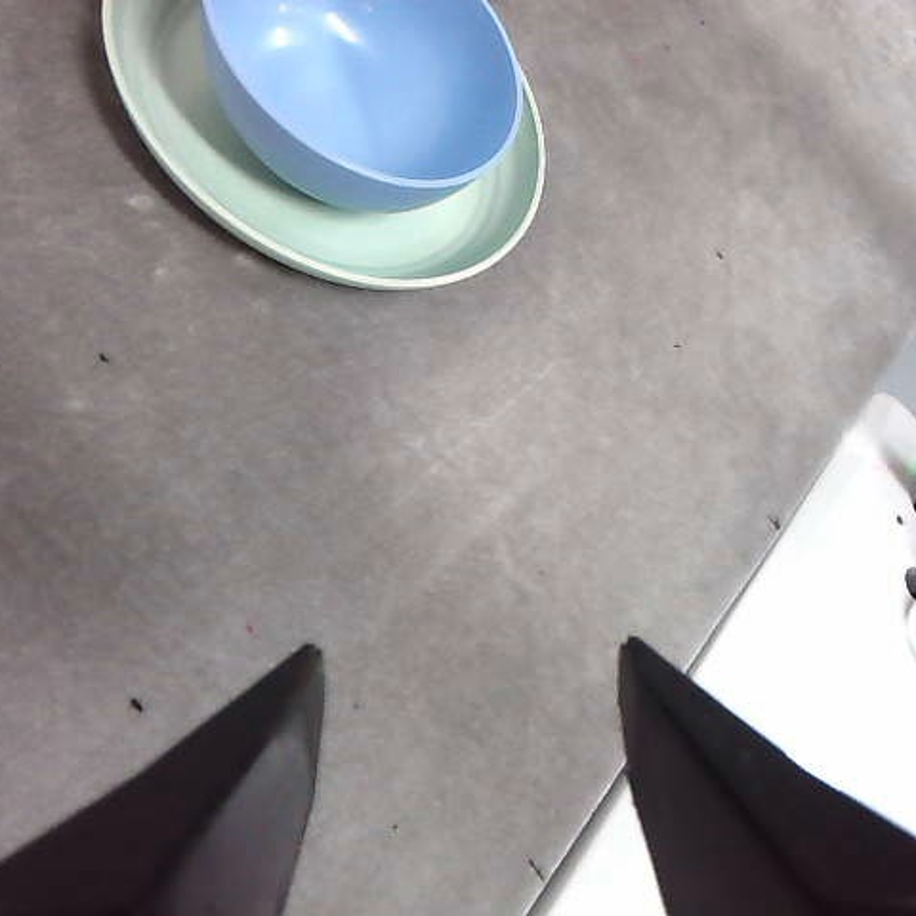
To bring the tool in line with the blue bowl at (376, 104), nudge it left.
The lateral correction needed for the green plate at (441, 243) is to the left.
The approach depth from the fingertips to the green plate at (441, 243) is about 31 cm.
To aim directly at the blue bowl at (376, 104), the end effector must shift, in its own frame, up.
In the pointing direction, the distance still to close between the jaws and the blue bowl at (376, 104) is 34 cm.
